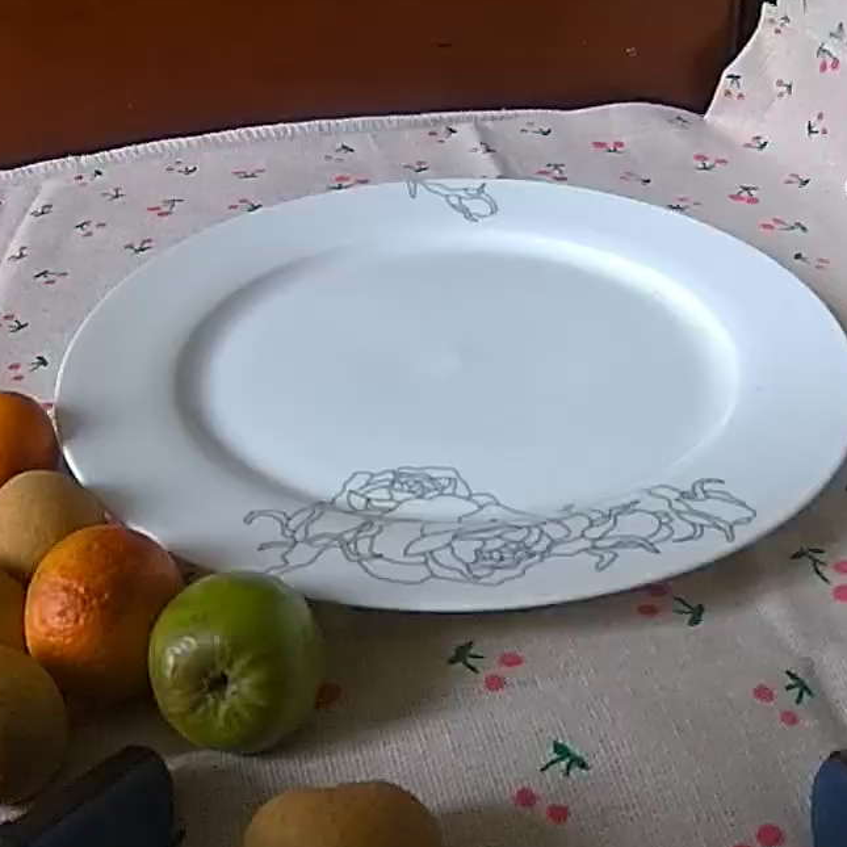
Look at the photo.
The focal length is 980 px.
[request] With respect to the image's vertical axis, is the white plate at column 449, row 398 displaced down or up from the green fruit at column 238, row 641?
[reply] up
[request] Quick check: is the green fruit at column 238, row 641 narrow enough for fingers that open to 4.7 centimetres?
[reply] Yes
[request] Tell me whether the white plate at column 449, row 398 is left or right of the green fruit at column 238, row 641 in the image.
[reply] right
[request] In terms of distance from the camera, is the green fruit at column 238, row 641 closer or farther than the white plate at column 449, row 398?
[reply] closer
